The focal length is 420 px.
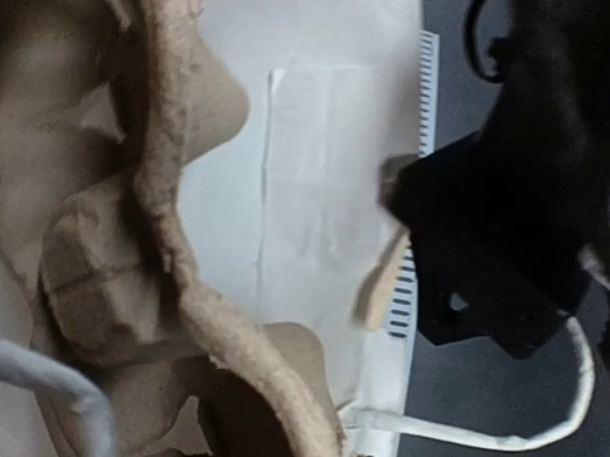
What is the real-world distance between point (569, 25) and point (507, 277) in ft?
0.23

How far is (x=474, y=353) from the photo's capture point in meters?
0.39

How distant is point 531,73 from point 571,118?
0.02 meters

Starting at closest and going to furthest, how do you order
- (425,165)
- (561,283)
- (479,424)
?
(561,283) < (425,165) < (479,424)

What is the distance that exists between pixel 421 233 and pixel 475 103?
1.393 ft

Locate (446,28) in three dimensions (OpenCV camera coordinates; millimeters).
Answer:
(187, -274, 509)

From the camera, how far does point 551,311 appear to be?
9.7 cm

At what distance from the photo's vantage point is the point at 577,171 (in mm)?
99

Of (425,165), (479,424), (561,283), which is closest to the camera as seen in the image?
(561,283)

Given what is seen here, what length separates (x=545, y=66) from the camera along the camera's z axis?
9.4 centimetres

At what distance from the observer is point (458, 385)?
0.38 metres

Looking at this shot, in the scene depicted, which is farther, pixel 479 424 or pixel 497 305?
pixel 479 424

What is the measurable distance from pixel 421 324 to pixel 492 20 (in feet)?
1.71

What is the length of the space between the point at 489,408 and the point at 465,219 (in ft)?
1.16

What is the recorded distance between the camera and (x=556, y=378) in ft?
1.28

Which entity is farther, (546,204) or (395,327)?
(395,327)

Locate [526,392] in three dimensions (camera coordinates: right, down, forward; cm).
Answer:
(23.5, 17.2, 38.4)

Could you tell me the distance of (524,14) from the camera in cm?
9.3

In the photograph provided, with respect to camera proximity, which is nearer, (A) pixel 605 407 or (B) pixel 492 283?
(B) pixel 492 283

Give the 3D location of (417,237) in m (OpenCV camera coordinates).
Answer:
(0.033, 0.002, 0.123)

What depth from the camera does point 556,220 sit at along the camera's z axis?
110 millimetres

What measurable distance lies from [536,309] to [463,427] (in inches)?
13.30

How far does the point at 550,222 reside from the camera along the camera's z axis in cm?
11.2
